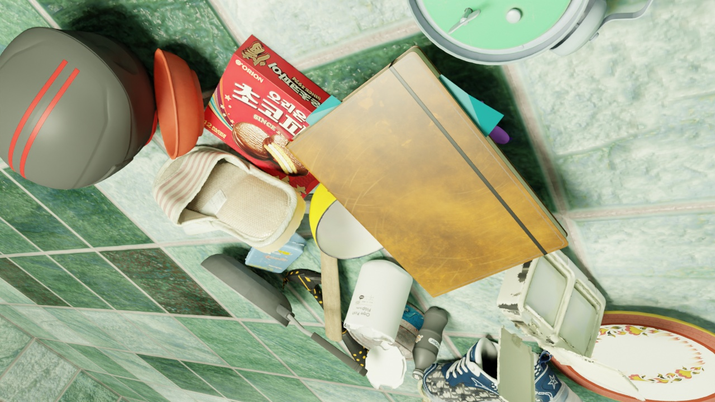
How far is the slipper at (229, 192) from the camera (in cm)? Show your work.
Opposite edges: (160, 168), (292, 234)
Real span parallel to the image plane ≈ 17.8 cm
Span in pixels = √((292 - 160)² + (234 - 168)²) = 148 px
Focal length ≈ 510 px
Depth = focal length × real span / span in pixels = 510 × 17.8 / 148 = 61.3 cm
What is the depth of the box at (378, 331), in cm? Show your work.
Opposite edges: (383, 259), (373, 387)
Real span parallel to the image plane ≈ 18.0 cm
Span in pixels = √((383 - 373)² + (387 - 259)²) = 128 px
Depth = focal length × real span / span in pixels = 510 × 18.0 / 128 = 71.7 cm
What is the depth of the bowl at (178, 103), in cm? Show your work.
Opposite edges: (162, 49), (174, 158)
Real span parallel to the image plane ≈ 12.4 cm
Span in pixels = √((174 - 162)² + (158 - 49)²) = 110 px
Depth = focal length × real span / span in pixels = 510 × 12.4 / 110 = 57.5 cm
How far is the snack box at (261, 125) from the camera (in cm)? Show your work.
Opposite edges: (208, 101), (318, 183)
Real span parallel to the image plane ≈ 15.4 cm
Span in pixels = √((318 - 208)² + (183 - 101)²) = 137 px
Depth = focal length × real span / span in pixels = 510 × 15.4 / 137 = 57.3 cm
